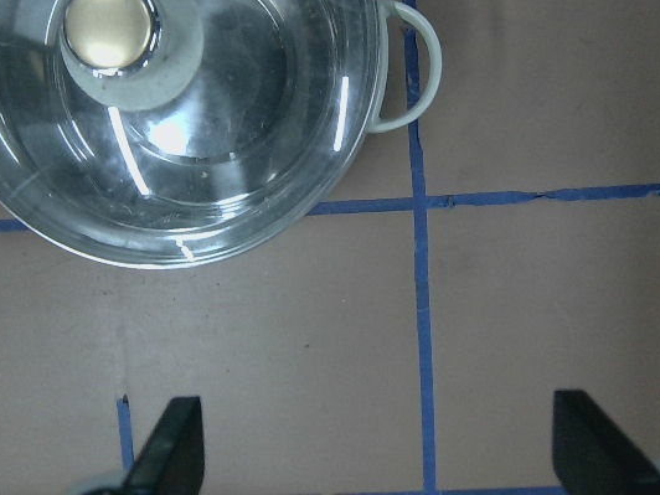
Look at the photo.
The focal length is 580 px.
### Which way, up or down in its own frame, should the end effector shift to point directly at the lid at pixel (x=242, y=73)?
In the gripper frame, the vertical direction toward the lid at pixel (x=242, y=73) is up.

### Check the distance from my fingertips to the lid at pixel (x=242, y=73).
The separation between the fingertips and the lid at pixel (x=242, y=73) measures 279 millimetres.

